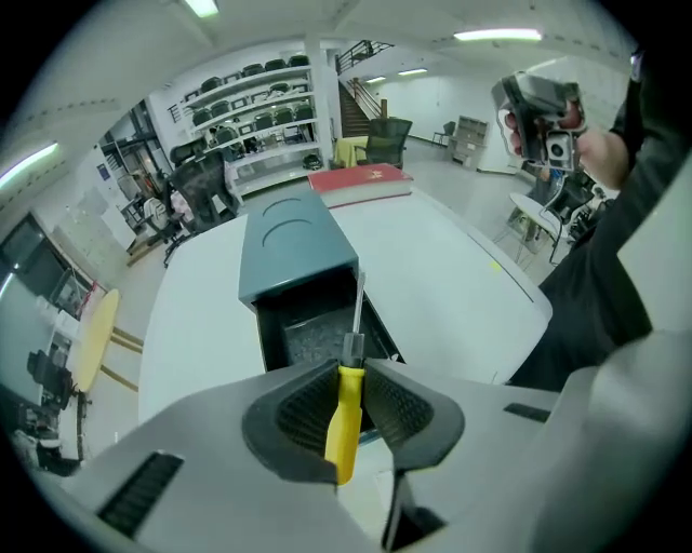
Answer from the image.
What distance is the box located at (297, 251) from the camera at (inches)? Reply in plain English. Its depth is about 8.3 inches.
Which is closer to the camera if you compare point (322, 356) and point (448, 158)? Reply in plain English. Point (322, 356) is closest.
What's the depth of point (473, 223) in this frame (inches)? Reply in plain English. The depth is 65.8 inches.
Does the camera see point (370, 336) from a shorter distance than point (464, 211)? Yes
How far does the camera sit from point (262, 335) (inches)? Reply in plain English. Around 6.4 inches.
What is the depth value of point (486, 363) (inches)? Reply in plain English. Approximately 6.7 inches.
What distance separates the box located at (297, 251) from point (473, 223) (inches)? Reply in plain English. Roughly 88.6 inches in a straight line.
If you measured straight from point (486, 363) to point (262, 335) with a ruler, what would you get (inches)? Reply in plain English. ~11.3 inches
